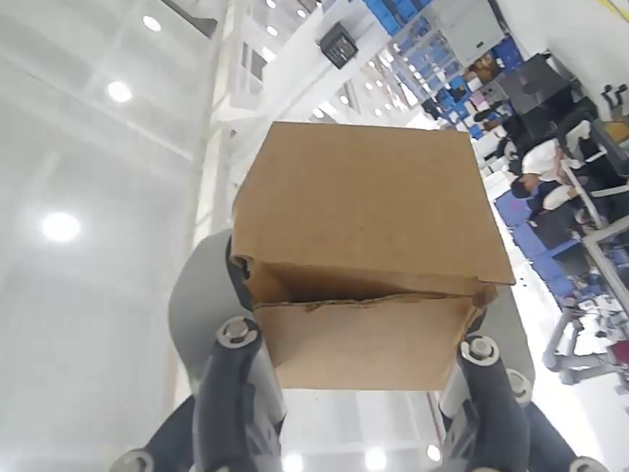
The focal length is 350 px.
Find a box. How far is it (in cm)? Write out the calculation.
Position in the image: (366, 238)
Edge pixels: (232, 254), (507, 259)
Span in pixels = √((507 - 232)² + (259 - 254)²) = 275 px
Real span ≈ 7.8 cm
Distance from the camera = focal length · real span / span in pixels = 350 · 7.8 / 275 = 9.9 cm
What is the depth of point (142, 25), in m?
6.50
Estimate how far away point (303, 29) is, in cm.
680.5
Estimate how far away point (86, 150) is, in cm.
494.3
